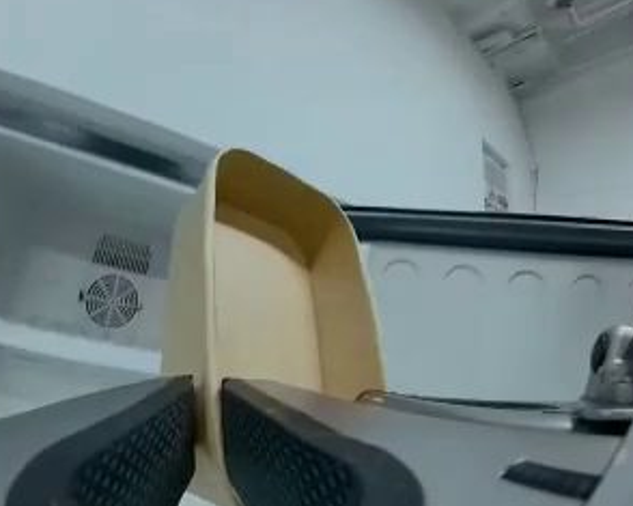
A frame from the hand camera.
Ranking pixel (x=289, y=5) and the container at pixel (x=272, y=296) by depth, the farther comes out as pixel (x=289, y=5).
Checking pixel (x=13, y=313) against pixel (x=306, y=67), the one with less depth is pixel (x=13, y=313).
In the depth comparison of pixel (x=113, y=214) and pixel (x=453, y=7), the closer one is pixel (x=113, y=214).
